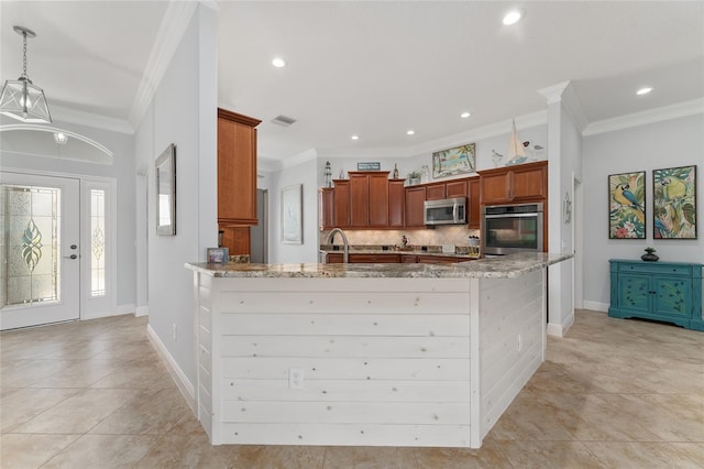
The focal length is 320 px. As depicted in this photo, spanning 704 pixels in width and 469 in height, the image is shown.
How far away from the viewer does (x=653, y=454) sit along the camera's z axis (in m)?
1.75

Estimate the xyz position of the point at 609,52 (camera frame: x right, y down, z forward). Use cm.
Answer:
(238, -168, 291)

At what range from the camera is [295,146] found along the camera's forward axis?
6.16 metres

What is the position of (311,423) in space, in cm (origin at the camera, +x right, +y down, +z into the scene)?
(-22, 106, 177)

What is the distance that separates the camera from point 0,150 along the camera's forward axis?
12.8 feet

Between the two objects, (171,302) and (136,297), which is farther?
(136,297)

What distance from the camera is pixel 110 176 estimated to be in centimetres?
464

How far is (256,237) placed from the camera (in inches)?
306

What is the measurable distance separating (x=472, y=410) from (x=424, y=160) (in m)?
4.98

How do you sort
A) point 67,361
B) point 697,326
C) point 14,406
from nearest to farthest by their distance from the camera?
point 14,406, point 67,361, point 697,326

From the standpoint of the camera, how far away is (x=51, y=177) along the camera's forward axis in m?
4.21

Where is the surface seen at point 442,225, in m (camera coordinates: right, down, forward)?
(1.58, -0.16, 5.50)

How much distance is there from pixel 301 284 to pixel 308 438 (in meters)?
0.87

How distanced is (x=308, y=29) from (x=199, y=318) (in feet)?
7.69

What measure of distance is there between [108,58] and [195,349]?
2859 millimetres

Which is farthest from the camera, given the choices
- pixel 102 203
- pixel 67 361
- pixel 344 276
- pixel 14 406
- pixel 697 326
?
pixel 102 203

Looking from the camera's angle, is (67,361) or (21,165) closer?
(67,361)

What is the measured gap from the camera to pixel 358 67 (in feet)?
10.4

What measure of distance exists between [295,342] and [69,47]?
131 inches

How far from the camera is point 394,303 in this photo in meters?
1.72

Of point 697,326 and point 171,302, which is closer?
point 171,302

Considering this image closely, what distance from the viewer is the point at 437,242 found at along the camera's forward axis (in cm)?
592

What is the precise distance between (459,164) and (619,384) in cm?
382
